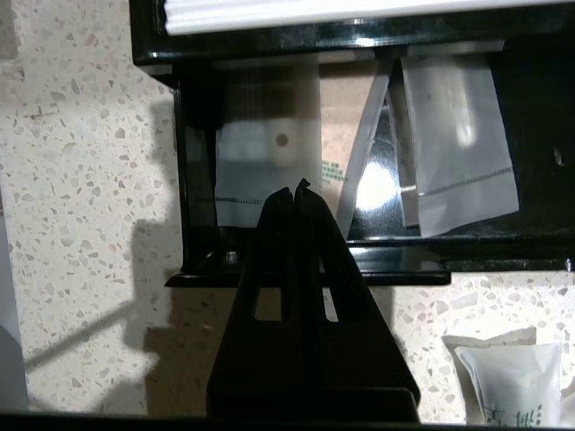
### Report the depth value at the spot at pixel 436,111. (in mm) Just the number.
137

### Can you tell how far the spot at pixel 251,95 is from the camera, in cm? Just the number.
13.9

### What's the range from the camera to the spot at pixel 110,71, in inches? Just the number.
6.7

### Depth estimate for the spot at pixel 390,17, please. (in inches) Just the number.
3.9

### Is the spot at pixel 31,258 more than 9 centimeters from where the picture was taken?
yes

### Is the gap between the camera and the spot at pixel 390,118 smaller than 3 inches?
no

